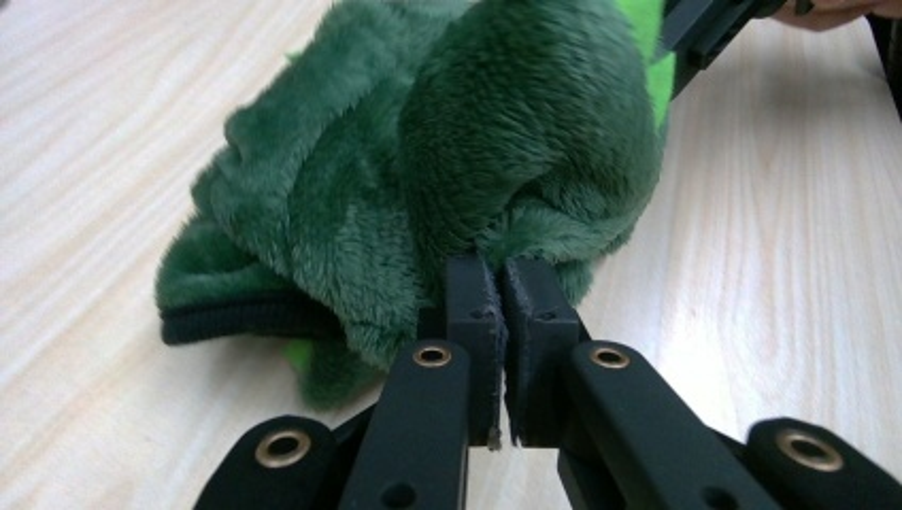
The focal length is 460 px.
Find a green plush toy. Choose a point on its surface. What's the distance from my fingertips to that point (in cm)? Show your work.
Where the fingertips would meet: pixel (490, 285), depth: about 11.4 cm
Green plush toy: pixel (452, 134), depth: about 8.9 cm
Forward = object depth - fingertip depth = 8.9 - 11.4 = -2.5 cm
Right of the fingertips: about -0.9 cm
Down from the fingertips: about -3.1 cm
Distance = sqrt(forward^2 + right^2 + down^2) = sqrt((-2.5)^2 + (-0.9)^2 + (-3.1)^2) = 4.1 cm
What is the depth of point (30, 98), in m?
0.22
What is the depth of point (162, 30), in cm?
26.3
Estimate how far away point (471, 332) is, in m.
0.08
